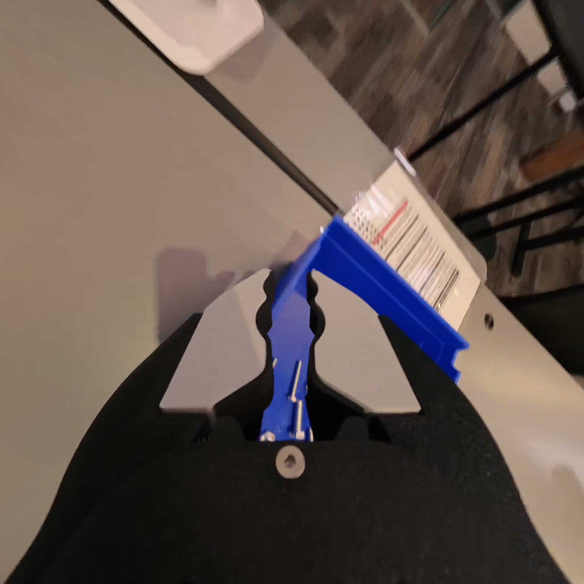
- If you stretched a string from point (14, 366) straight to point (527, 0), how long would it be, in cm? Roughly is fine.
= 412
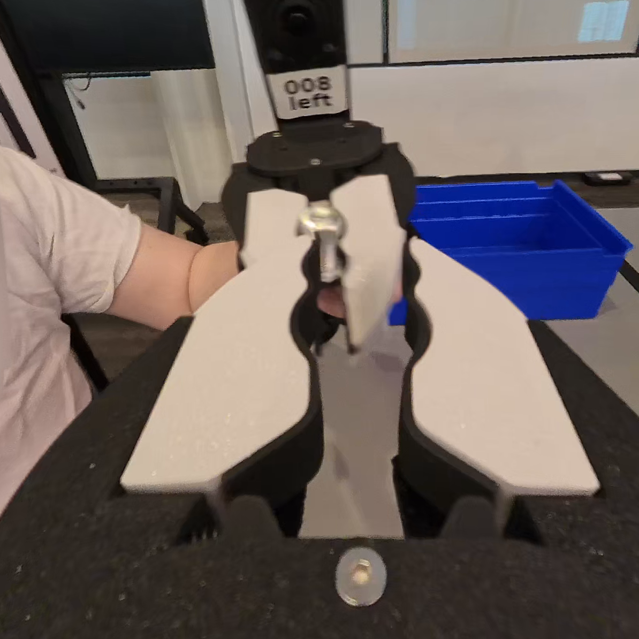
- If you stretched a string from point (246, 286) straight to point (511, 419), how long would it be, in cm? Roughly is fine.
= 6
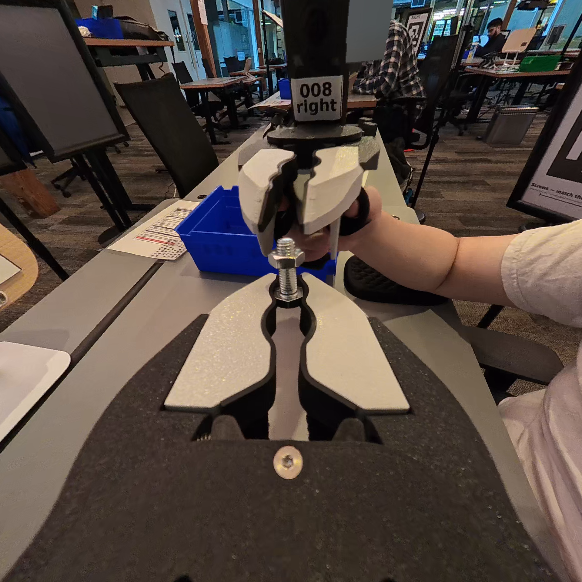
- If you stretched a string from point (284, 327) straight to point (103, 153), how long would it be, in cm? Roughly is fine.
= 254
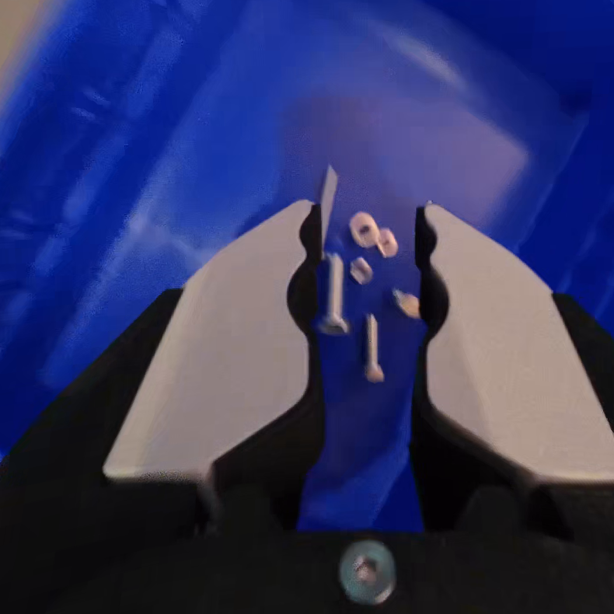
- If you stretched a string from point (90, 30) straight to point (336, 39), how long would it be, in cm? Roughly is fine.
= 12
